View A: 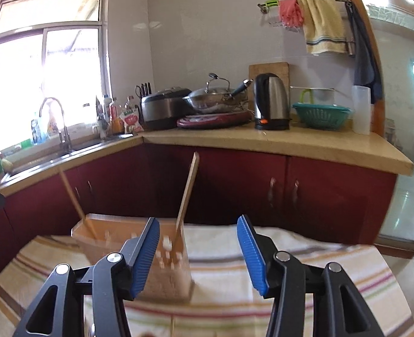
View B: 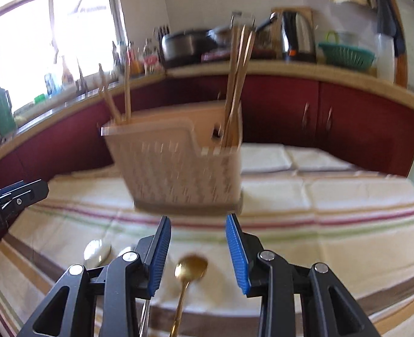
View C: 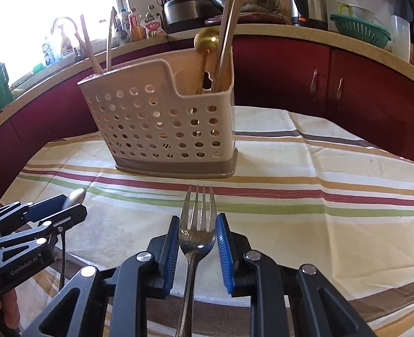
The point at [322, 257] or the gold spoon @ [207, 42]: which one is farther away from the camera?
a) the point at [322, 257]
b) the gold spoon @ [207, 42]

b) the gold spoon @ [207, 42]

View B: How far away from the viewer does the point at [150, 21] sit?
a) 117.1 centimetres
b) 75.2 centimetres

a) 117.1 centimetres

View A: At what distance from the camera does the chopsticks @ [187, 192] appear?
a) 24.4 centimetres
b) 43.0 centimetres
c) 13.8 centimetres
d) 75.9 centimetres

a) 24.4 centimetres

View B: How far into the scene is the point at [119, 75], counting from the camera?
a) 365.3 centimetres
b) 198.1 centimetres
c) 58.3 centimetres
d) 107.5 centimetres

d) 107.5 centimetres

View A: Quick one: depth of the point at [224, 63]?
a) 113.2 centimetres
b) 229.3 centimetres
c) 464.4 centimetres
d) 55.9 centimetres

a) 113.2 centimetres

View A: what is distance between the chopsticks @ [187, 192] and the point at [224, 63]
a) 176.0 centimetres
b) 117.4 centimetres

b) 117.4 centimetres

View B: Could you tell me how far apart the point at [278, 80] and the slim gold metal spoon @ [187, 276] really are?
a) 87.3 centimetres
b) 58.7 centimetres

b) 58.7 centimetres

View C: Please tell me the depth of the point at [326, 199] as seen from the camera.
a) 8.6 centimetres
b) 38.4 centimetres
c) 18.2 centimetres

c) 18.2 centimetres

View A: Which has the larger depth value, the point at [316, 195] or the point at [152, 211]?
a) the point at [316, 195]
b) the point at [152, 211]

b) the point at [152, 211]

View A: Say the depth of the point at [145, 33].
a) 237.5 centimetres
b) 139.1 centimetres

b) 139.1 centimetres

